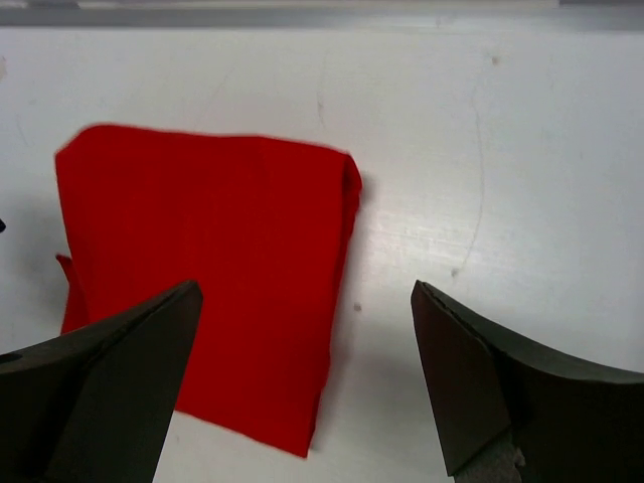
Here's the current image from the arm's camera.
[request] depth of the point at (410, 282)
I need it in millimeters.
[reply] 283 mm
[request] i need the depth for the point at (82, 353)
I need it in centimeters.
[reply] 8 cm
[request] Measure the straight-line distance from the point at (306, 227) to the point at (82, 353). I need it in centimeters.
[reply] 20 cm
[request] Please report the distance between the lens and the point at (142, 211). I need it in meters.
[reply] 0.32 m
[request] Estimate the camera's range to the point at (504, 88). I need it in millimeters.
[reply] 276 mm
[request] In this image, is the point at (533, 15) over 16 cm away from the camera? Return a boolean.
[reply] true
